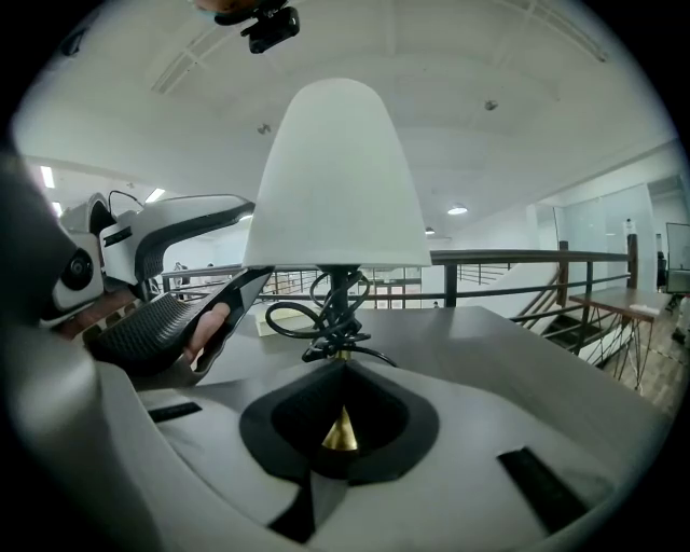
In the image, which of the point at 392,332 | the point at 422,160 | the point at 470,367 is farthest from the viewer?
the point at 422,160

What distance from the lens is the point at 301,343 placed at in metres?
0.420

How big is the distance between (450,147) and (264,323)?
446.3 cm

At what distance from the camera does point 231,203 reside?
0.329 feet

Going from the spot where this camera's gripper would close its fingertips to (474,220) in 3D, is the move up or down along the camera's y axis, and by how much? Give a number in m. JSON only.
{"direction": "up", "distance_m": 1.783}

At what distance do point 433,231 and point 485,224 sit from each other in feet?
5.524

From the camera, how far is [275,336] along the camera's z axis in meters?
0.462

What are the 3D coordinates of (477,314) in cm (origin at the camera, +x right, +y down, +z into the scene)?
(54.9, 16.3, 55.4)

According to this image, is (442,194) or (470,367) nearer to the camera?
(470,367)

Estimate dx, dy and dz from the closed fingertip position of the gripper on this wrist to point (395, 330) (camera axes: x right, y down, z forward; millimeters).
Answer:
(175, 130, 402)

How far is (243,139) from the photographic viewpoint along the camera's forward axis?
87.41 inches

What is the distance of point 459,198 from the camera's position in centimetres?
403.1

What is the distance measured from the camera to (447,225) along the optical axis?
481.6 centimetres

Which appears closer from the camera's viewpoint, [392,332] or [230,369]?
[230,369]

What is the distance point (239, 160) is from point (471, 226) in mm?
6358

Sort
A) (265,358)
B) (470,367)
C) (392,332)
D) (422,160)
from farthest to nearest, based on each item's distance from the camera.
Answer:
(422,160)
(392,332)
(265,358)
(470,367)

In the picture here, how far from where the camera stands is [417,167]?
3456 millimetres

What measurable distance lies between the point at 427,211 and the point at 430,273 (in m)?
2.132

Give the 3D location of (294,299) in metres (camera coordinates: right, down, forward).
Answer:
(-0.310, 0.151, 0.986)

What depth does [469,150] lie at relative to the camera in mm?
2555

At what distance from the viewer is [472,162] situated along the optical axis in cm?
287.4

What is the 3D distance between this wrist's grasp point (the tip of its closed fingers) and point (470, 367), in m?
0.335

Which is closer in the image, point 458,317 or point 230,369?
point 230,369

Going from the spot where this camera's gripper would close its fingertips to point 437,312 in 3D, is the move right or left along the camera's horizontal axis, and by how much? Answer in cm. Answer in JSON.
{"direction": "right", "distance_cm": 41.7}

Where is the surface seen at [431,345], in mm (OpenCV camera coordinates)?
(229, 185, 377)

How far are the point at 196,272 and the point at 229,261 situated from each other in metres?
5.667

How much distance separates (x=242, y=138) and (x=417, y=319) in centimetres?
384.0
